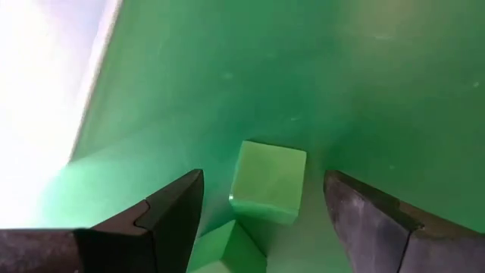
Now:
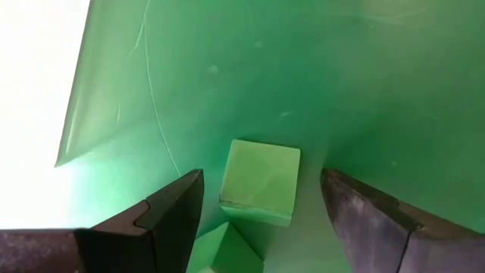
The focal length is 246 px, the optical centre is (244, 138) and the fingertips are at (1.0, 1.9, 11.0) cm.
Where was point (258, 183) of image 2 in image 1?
[266, 183]
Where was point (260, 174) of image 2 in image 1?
[268, 174]
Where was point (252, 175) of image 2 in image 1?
[262, 174]
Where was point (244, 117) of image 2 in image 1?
[253, 121]
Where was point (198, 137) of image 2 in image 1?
[209, 138]
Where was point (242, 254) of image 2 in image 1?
[248, 250]
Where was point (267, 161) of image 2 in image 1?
[275, 161]
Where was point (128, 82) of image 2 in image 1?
[145, 87]
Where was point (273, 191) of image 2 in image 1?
[280, 190]
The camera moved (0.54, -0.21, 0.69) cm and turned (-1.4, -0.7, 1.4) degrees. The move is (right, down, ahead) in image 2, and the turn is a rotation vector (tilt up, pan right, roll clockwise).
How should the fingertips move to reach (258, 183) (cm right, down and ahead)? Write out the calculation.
In image 1: (266, 183)
Lens distortion: small
Corrected for the turn = (266, 183) rotated by (1.4, 0.7, -1.4) degrees = (270, 176)
Disparity in x = 270 - 258 = 12 px
Pixels from centre = 270 - 244 = 26 px
Depth = (focal length * move right - pixels from centre * move ahead) / disparity = (246 * 0.54 - 26 * 0.69) / 12 = (132.84 - 17.94) / 12 = 114.9 / 12 = 9.6 cm
Right of the camera = (x - centre x) * depth / focal length = (258 - 244) * 9.6 / 246 = 0.5 cm
Down from the camera = (y - centre y) * depth / focal length = (183 - 138) * 9.6 / 246 = 1.8 cm
From the fingertips = (right, down, depth) - fingertips = (0.5, 1.8, 9.6) - (1.0, 1.9, 11.0) = (-0.5, -0.1, -1.4) cm
Between the fingers? yes
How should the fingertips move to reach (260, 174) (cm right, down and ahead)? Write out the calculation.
In image 1: (268, 174)
Lens distortion: small
Corrected for the turn = (268, 174) rotated by (1.4, 0.7, -1.4) degrees = (272, 167)
Disparity in x = 272 - 260 = 12 px
Pixels from centre = 272 - 244 = 28 px
Depth = (focal length * move right - pixels from centre * move ahead) / disparity = (246 * 0.54 - 28 * 0.69) / 12 = (132.84 - 19.32) / 12 = 113.52 / 12 = 9.5 cm
Right of the camera = (x - centre x) * depth / focal length = (260 - 244) * 9.5 / 246 = 0.6 cm
Down from the camera = (y - centre y) * depth / focal length = (174 - 138) * 9.5 / 246 = 1.4 cm
From the fingertips = (right, down, depth) - fingertips = (0.6, 1.4, 9.5) - (1.0, 1.9, 11.0) = (-0.4, -0.5, -1.5) cm
Between the fingers? yes
